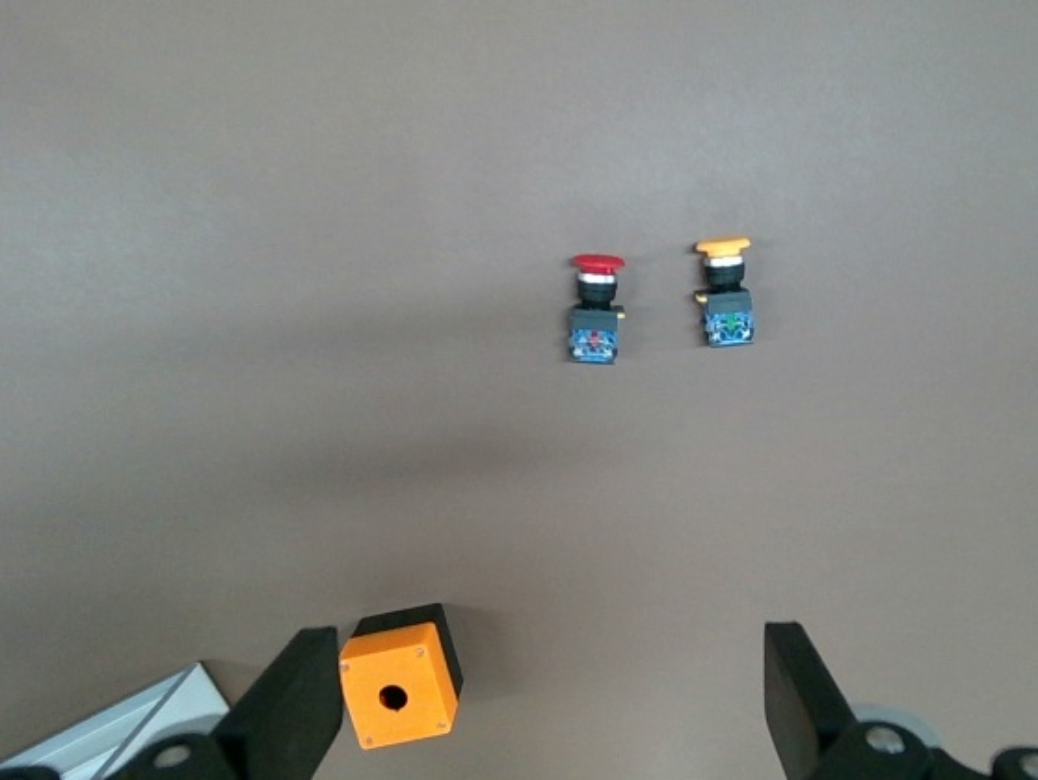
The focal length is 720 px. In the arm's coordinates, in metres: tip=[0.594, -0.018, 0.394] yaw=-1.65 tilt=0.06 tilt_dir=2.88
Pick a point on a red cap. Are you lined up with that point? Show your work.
Red cap: at (605, 265)
Where the gripper would land: (586, 362)
Error right in the image ≈ 0.015 m
Error up in the image ≈ 0.073 m
Image right, in the arm's axes = (cos(yaw), sin(yaw)) = (cos(-1.65), sin(-1.65)) = (-0.079, -0.997)
Image up, in the arm's axes = (-sin(yaw), cos(yaw)) = (0.997, -0.079)
Move = error right * image right + error up * image up = 0.015 * (-0.079, -0.997) + 0.073 * (0.997, -0.079) = (0.072, -0.021) m
Goal = tip + move = (0.594, -0.018) + (0.072, -0.021) = (0.666, -0.039) m
Length of the move = sqrt(0.072^2 + (-0.021)^2) = 0.075 m
Lined up (within 0.02 m)? 0.075 >= 0.02, so no
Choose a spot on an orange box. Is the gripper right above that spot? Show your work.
Orange box: at (399, 661)
Where the gripper would land: (586, 362)
Error right in the image ≈ -0.141 m
Error up in the image ≈ -0.216 m
Image right, in the arm's axes = (cos(yaw), sin(yaw)) = (cos(-1.65), sin(-1.65)) = (-0.079, -0.997)
Image up, in the arm's axes = (-sin(yaw), cos(yaw)) = (0.997, -0.079)
Move = error right * image right + error up * image up = -0.141 * (-0.079, -0.997) + (-0.216) * (0.997, -0.079) = (-0.204, 0.158) m
Goal = tip + move = (0.594, -0.018) + (-0.204, 0.158) = (0.390, 0.140) m
Length of the move = sqrt((-0.204)^2 + 0.158^2) = 0.258 m
Lined up (within 0.02 m)? 0.258 >= 0.02, so no
